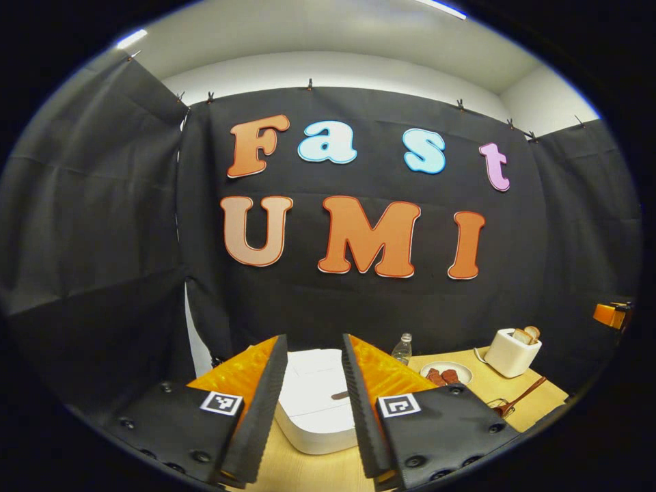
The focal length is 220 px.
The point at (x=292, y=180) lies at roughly 804 mm from the camera.
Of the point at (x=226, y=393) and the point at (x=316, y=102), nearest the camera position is the point at (x=226, y=393).
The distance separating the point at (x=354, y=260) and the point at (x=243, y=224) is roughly 469 mm.
